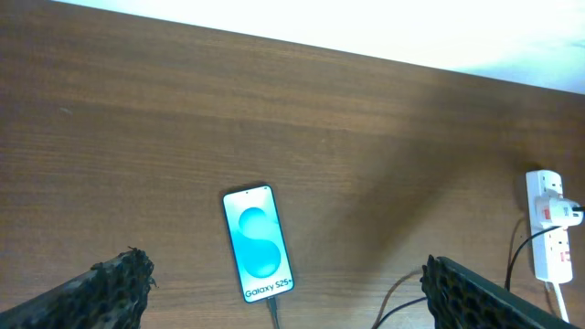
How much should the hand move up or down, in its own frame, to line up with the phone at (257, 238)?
Down 8.5 in
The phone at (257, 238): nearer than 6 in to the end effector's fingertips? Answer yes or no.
No
